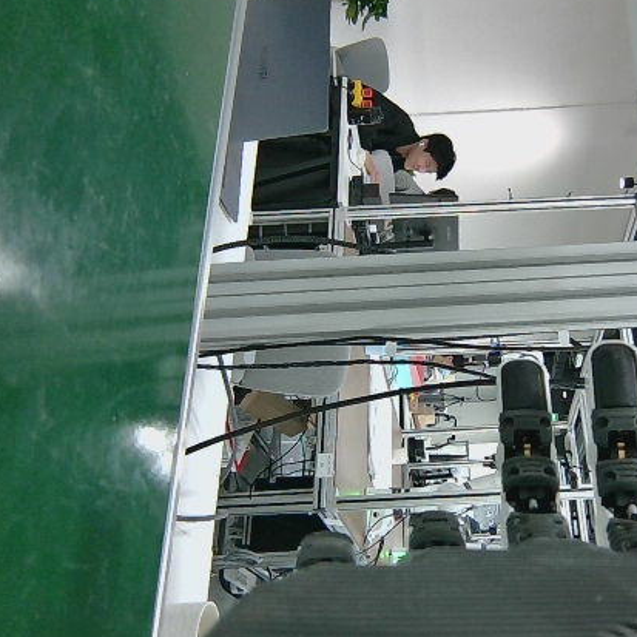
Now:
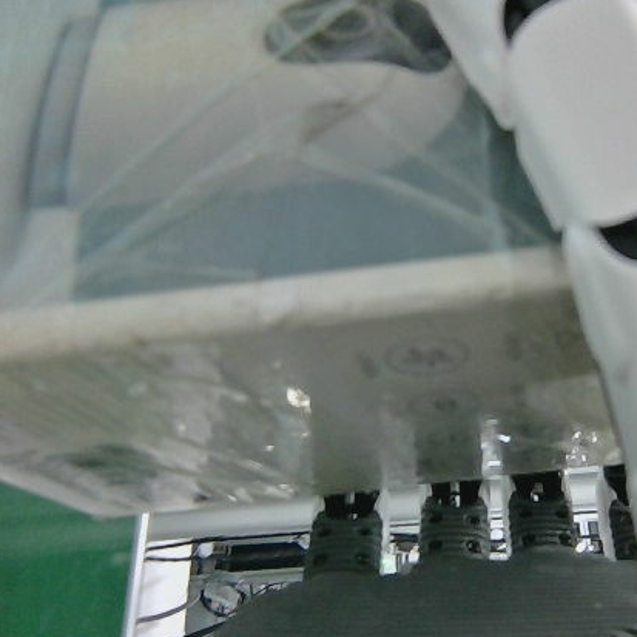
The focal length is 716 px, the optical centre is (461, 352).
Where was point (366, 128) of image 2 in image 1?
out of view
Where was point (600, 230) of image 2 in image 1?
moved
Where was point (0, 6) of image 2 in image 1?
out of view
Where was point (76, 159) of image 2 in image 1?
out of view
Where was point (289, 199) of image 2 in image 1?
out of view
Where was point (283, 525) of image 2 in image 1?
[320, 331]
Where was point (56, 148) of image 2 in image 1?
out of view
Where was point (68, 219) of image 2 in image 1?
out of view
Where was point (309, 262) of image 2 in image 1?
out of view
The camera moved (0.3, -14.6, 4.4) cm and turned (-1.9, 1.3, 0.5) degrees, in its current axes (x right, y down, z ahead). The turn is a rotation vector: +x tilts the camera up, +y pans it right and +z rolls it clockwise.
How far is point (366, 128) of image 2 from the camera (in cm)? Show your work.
Match in image 1: out of view, so can't triangulate
Depth ~ 11.3 cm
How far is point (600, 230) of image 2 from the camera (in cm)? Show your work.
Match in image 1: it moved, so can't triangulate
Depth ~ 8.0 cm
